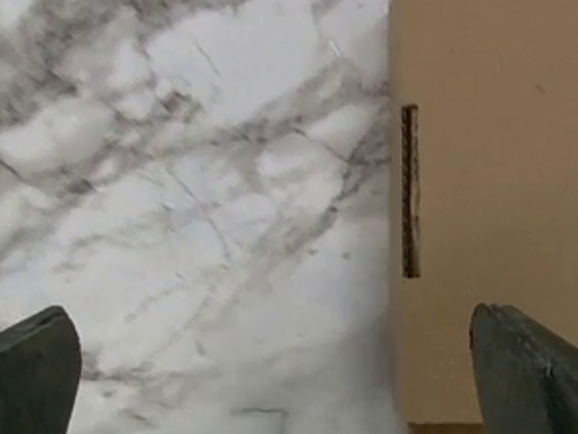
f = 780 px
| pixel 194,8 depth estimate | 10.3 inches |
| pixel 396,325 depth estimate | 8.9 inches |
| pixel 173,306 depth estimate | 9.9 inches |
| pixel 248,143 depth estimate | 10.1 inches |
| pixel 264,131 depth estimate | 10.1 inches |
